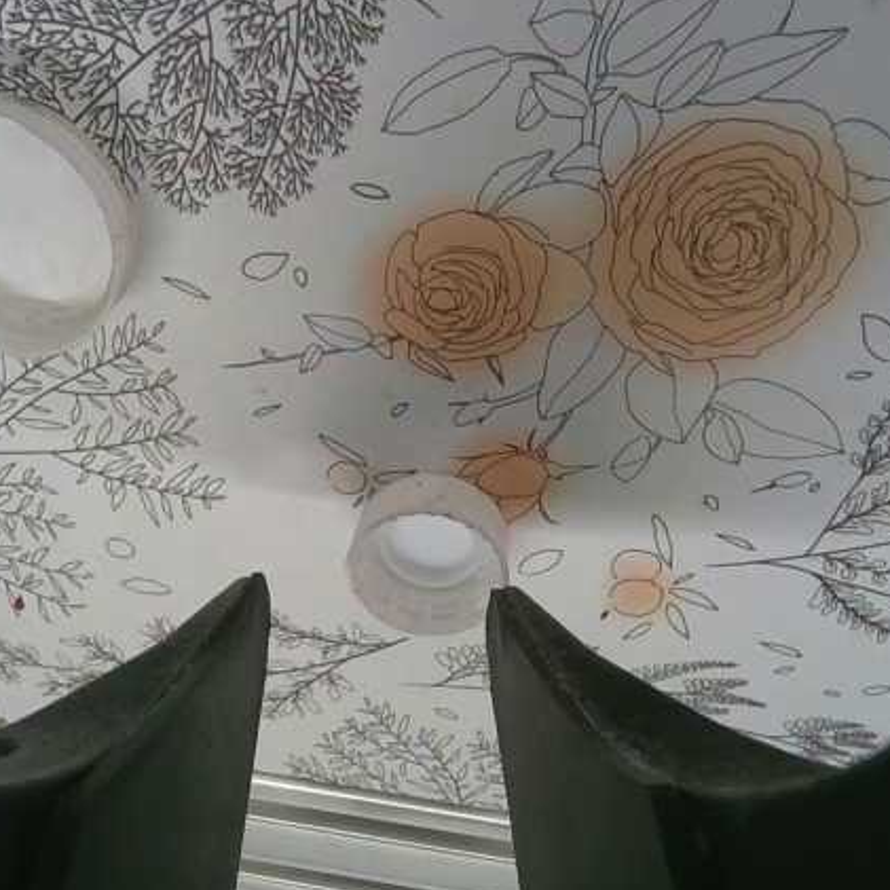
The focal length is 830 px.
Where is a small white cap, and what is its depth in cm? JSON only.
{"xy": [430, 542], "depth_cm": 15.5}
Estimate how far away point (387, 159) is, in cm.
12.9
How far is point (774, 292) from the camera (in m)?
0.132
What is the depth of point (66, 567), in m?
0.187
